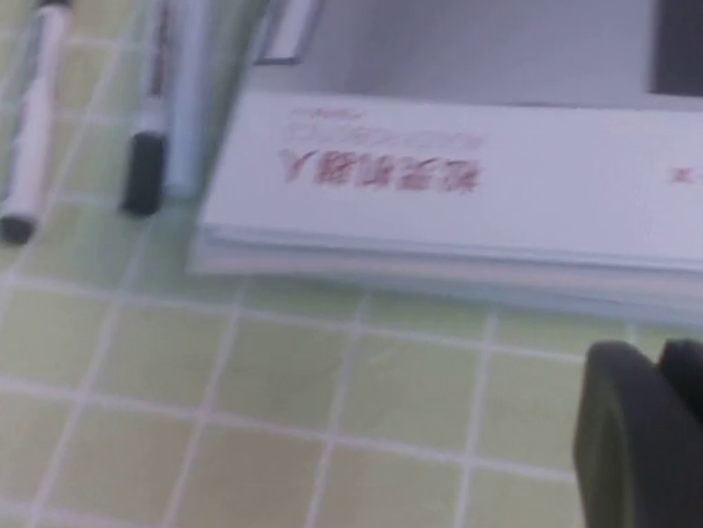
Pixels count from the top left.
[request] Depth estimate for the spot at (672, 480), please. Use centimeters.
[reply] 8.3
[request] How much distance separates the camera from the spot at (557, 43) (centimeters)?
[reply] 28.0
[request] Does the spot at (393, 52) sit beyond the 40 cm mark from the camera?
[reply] no
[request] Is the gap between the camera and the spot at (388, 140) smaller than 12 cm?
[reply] no
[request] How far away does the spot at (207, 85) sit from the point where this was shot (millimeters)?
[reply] 363
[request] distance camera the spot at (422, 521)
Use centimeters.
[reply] 27.4
